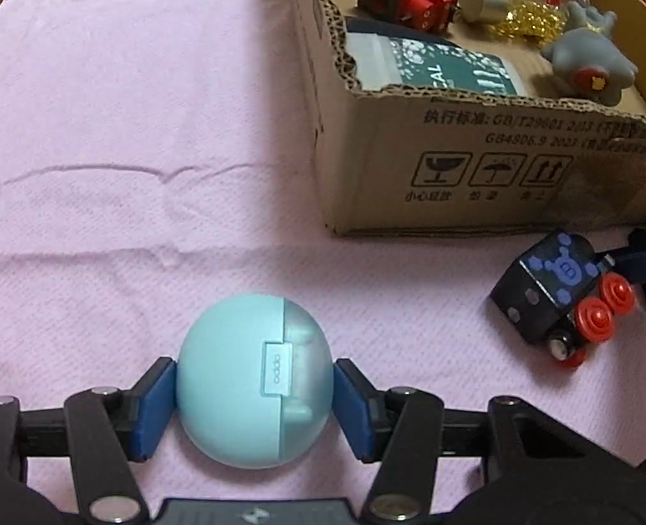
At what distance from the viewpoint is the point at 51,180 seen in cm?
19.4

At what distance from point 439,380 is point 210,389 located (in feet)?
0.282

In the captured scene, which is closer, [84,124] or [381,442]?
[381,442]

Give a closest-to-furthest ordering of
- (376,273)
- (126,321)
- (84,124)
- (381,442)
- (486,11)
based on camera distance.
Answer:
1. (381,442)
2. (126,321)
3. (376,273)
4. (84,124)
5. (486,11)

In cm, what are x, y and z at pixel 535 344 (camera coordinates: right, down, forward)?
(9.0, 3.4, 18.5)

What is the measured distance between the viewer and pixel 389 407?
113mm

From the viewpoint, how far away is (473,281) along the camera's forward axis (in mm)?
195

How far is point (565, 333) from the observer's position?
6.53 inches

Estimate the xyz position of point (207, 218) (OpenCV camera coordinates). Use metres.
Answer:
(-0.048, -0.018, 0.194)

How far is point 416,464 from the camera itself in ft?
0.249

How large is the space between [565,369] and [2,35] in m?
0.396

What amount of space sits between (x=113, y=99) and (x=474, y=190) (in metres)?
0.186

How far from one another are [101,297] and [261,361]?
2.97 inches

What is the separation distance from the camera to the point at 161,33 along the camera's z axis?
0.262 meters

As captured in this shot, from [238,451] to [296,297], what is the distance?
0.068 meters

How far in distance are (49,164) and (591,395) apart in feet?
0.883

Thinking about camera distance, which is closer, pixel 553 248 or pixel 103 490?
pixel 103 490

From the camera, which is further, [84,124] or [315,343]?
[84,124]

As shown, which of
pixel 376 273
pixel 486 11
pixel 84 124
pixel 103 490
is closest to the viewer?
pixel 103 490

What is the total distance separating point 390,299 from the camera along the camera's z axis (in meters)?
0.186

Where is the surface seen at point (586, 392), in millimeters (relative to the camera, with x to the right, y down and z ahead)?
(114, 55, 176)

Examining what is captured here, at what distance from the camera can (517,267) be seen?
0.572 feet

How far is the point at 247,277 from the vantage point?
0.598 ft
